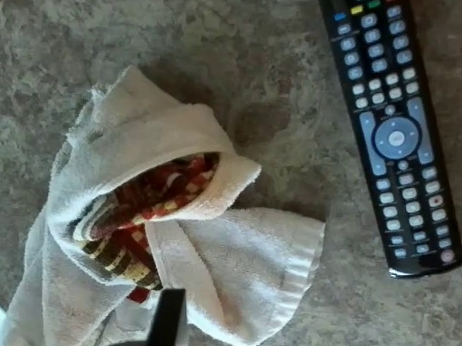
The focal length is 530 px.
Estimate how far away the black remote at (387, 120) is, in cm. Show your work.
True size: about 4.4 cm
Edge pixels: (354, 129), (432, 109)
Size in the image = sqrt((432 - 354)^2 + (129 - 109)^2) = 81 px
Distance from the camera = focal length * true size / size in the image = 530 * 4.4 / 81 = 28.8 cm
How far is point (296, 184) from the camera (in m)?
0.370
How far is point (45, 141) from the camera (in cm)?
39.9
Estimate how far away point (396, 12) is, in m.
0.281
